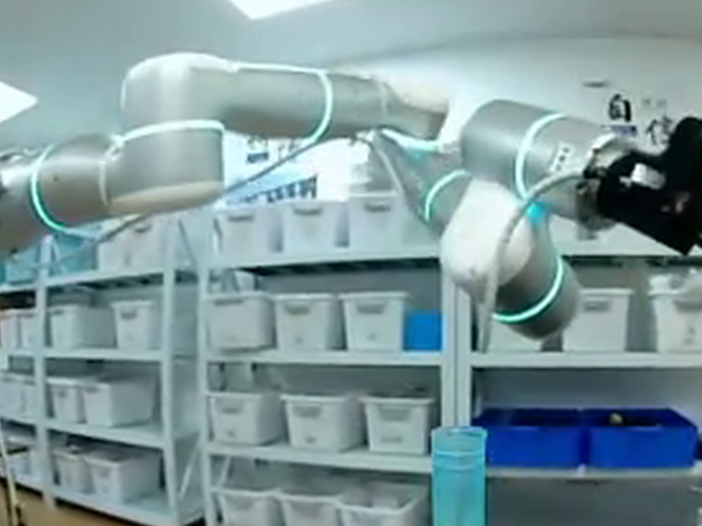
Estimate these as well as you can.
Query: Distance between point x=26, y=323 and point x=399, y=394 please
Give it in meters. Roughly is fine.
Result: About 2.5 m
Query: How far from point x=113, y=463 is point x=72, y=501? Give it in meters. Roughly is fine.
Result: About 0.6 m
Query: quick check: point x=144, y=105 or point x=399, y=394 closer to cam?
Result: Point x=144, y=105
Query: Would point x=445, y=366 be more than 4 m from the camera in this shot? (Y/N)
Result: N
Query: Is point x=146, y=44 less than 2.2 m out from the lens? (Y/N)
Result: N
Query: What's the camera depth reading for point x=26, y=323? Give it in meters. Roughly is fine.
Result: About 3.1 m
Query: Say the depth of point x=72, y=501. Give it in meters. Roughly is fine.
Result: About 2.8 m
